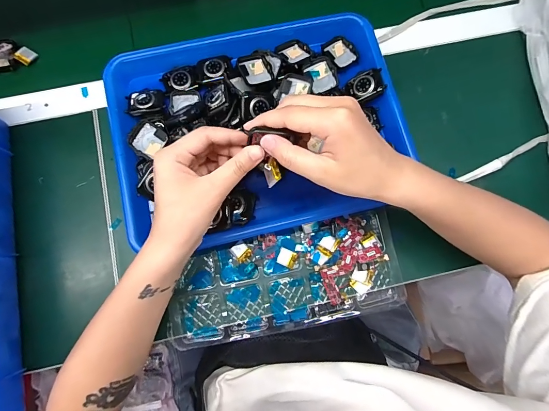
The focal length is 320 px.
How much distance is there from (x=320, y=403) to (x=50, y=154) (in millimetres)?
420

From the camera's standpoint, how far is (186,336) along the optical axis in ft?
1.16

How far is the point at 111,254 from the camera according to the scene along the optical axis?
14.76 inches

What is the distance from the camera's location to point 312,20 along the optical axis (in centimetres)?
41.0

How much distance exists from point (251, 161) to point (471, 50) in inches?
14.33

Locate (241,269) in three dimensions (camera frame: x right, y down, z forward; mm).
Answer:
(-38, 75, 370)

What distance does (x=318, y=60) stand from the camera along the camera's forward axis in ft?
1.28

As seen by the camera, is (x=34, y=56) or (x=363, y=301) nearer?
(x=363, y=301)

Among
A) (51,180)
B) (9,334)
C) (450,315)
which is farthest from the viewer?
(450,315)

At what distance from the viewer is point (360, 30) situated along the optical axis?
0.40 metres

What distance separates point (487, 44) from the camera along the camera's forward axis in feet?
1.40

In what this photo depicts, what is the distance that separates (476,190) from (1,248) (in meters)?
0.48

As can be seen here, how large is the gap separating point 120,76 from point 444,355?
0.86 m

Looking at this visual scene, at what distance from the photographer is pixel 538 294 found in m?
0.28

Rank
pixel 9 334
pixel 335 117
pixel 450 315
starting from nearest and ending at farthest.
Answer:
pixel 335 117 → pixel 9 334 → pixel 450 315

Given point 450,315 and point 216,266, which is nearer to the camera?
point 216,266

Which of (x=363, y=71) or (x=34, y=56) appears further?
(x=34, y=56)

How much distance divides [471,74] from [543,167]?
0.15 meters

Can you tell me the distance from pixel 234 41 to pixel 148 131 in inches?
6.63

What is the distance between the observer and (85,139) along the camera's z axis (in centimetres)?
39.8

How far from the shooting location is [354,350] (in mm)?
452

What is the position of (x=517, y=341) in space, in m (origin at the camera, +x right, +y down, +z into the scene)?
(0.216, 0.121, 0.284)

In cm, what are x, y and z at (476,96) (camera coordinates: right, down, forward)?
(26.8, -14.5, 42.8)
